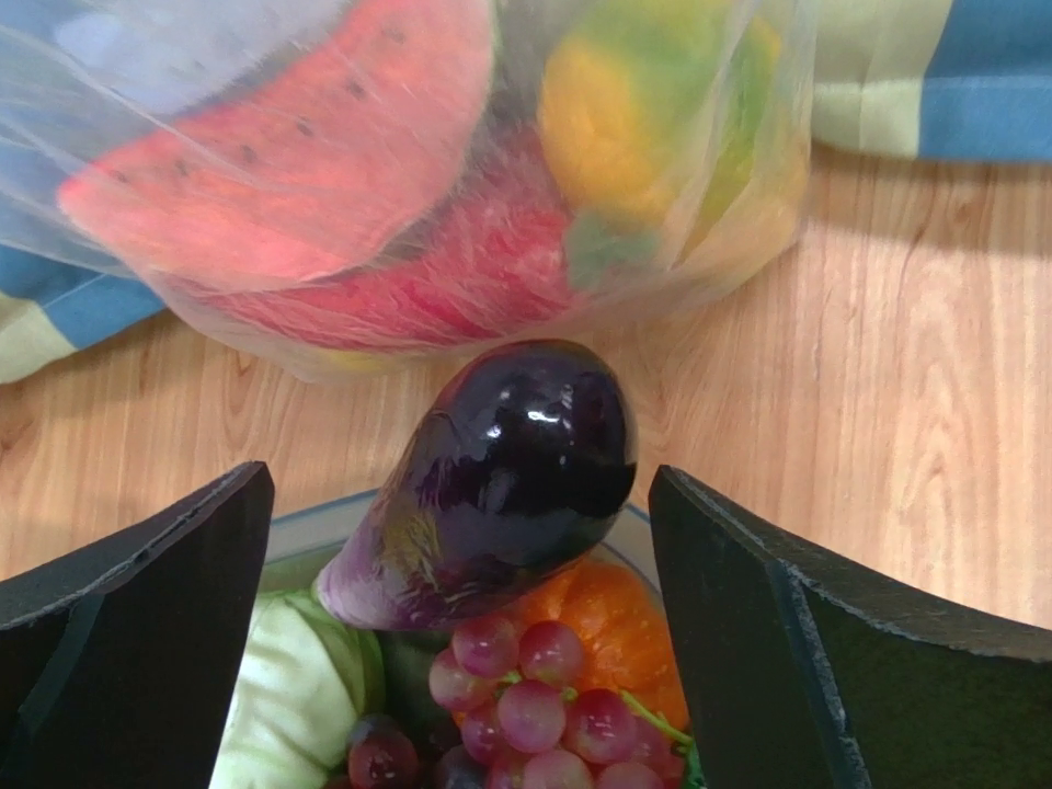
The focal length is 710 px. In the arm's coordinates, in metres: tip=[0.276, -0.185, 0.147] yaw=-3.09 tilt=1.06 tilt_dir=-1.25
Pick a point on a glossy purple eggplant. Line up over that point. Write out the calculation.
Glossy purple eggplant: at (503, 478)
Where the gripper would land: (462, 492)
Error right in the image: about 0.016 m
Error up in the image: about 0.003 m
Image right, in the arm's axes = (cos(yaw), sin(yaw)) = (cos(-3.09), sin(-3.09)) = (-0.999, -0.052)
Image up, in the arm's axes = (-sin(yaw), cos(yaw)) = (0.052, -0.999)
Move = error right * image right + error up * image up = 0.016 * (-0.999, -0.052) + 0.003 * (0.052, -0.999) = (-0.016, -0.004) m
New position = tip + move = (0.276, -0.185) + (-0.016, -0.004) = (0.260, -0.189) m
Distance to move = sqrt((-0.016)^2 + (-0.004)^2) = 0.016 m
Lined up already (within 0.02 m)? 0.016 < 0.02, so yes
